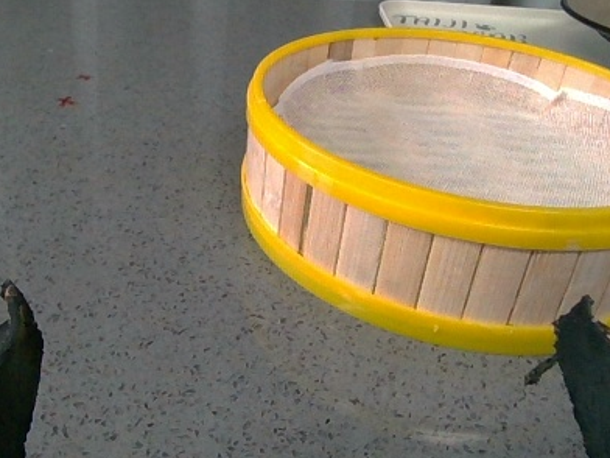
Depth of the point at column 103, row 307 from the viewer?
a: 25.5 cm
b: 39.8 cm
a
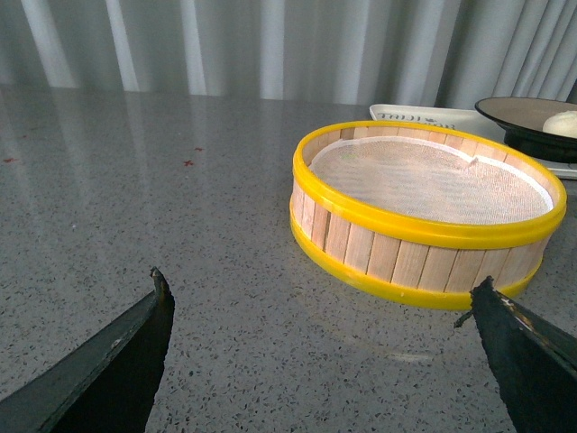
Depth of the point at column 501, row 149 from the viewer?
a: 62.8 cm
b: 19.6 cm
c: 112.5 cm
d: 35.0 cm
d
